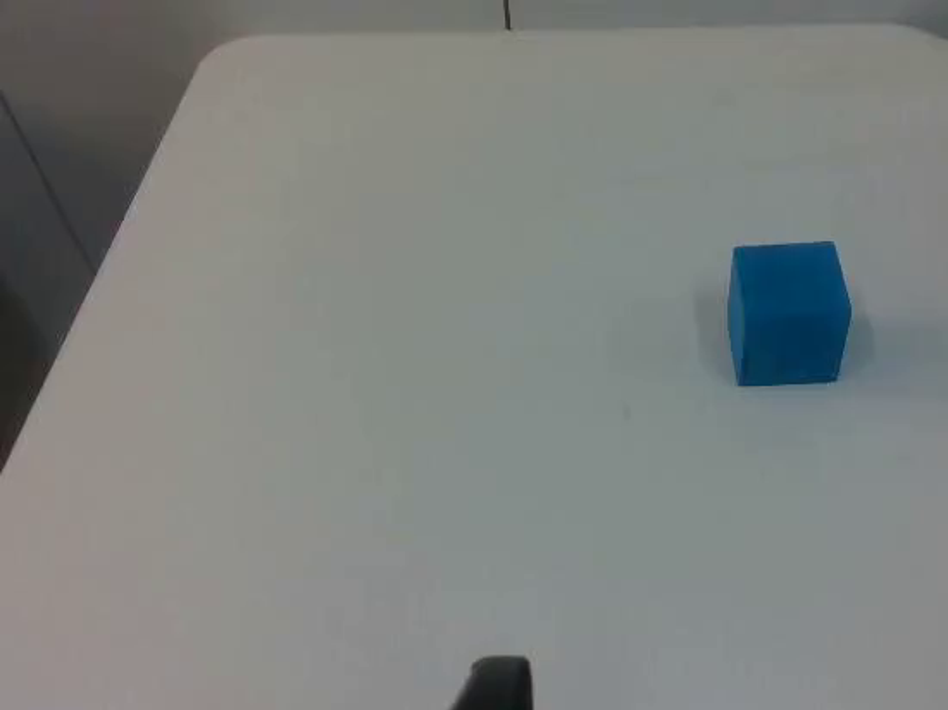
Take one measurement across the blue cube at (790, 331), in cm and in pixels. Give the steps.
Actual size ≈ 6.6 cm
Opposite edges: (785, 246), (794, 383)
Size in pixels = √((794 - 785)² + (383 - 246)²) = 137 px
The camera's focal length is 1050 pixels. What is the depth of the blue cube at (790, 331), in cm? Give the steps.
Distance = focal length × actual size / size in pixels = 1050 × 6.6 / 137 = 50.6 cm
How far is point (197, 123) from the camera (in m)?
0.69
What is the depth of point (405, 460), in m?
0.50
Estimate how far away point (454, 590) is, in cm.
44.9
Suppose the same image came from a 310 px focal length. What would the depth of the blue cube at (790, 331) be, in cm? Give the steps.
Distance = focal length × actual size / size in pixels = 310 × 6.6 / 137 = 14.9 cm
